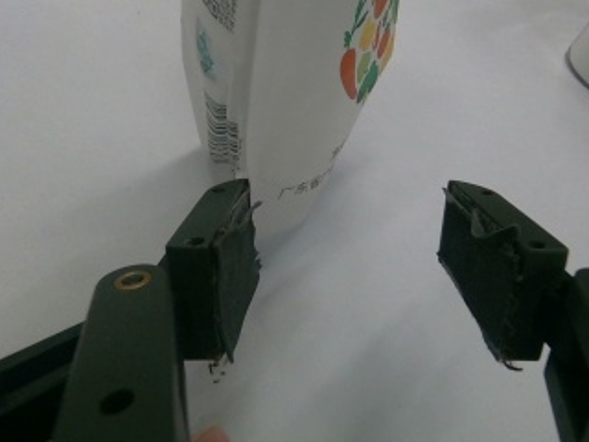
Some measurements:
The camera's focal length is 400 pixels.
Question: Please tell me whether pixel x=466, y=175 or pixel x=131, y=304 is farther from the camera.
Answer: Pixel x=466, y=175.

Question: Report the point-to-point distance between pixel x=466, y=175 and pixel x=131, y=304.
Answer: 15.9 cm.

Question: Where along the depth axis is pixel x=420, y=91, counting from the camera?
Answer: 21.3 cm.

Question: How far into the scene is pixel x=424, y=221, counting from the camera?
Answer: 16.0 cm.

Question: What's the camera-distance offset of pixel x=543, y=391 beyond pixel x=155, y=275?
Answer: 5.1 cm.

